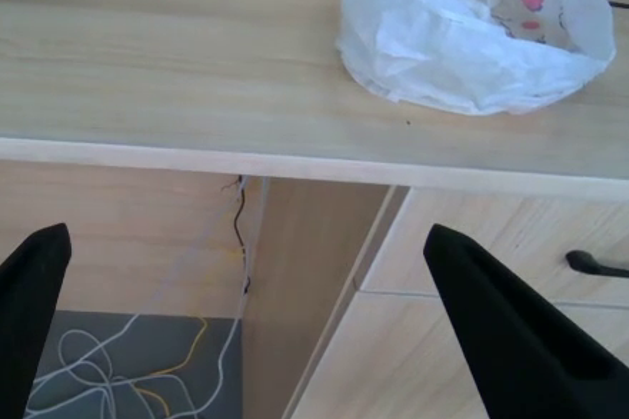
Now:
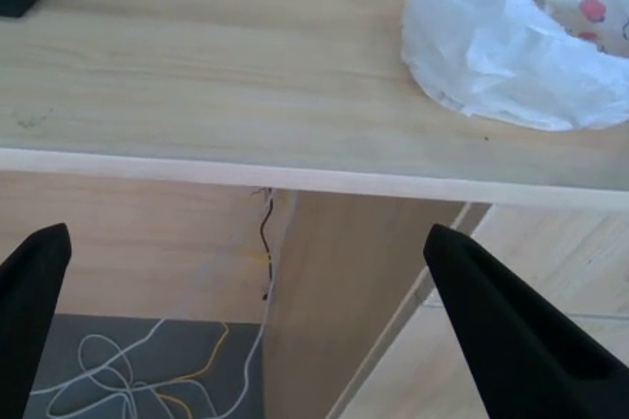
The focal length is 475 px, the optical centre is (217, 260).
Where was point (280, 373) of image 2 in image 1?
[254, 367]
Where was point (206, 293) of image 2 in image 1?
[184, 288]
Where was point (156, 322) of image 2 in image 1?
[132, 317]
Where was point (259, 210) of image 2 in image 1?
[231, 203]
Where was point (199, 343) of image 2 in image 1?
[178, 338]
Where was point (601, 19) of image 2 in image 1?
[538, 8]
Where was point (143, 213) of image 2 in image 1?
[116, 208]
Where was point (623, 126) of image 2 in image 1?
[550, 112]
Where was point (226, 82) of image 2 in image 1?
[154, 69]
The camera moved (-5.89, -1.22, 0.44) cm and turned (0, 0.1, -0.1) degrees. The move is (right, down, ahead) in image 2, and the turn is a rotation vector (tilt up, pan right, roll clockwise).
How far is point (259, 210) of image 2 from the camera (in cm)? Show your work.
In image 1: (231, 203)
Lens distortion: small
Corrected for the turn = (231, 203) rotated by (0, -0.1, 0.1) degrees = (230, 203)
Shift in x = 230 - 259 = -29 px
Pixels from centre = 230 - 217 = 13 px
Depth = (focal length * move right - pixels from centre * move ahead) / shift = (475 * (-5.89) - 13 * 0.44) / (-29) = (-2797.75 - 5.72) / (-29) = -2803.47 / (-29) = 96.7 cm
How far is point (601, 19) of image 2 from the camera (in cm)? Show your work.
In image 1: (538, 8)
Lens distortion: small
Corrected for the turn = (538, 8) rotated by (0, -0.1, 0.1) degrees = (537, 9)
Shift in x = 537 - 601 = -64 px
Pixels from centre = 537 - 217 = 320 px
Depth = (focal length * move right - pixels from centre * move ahead) / shift = (475 * (-5.89) - 320 * 0.44) / (-64) = (-2797.75 - 140.8) / (-64) = -2938.55 / (-64) = 45.9 cm
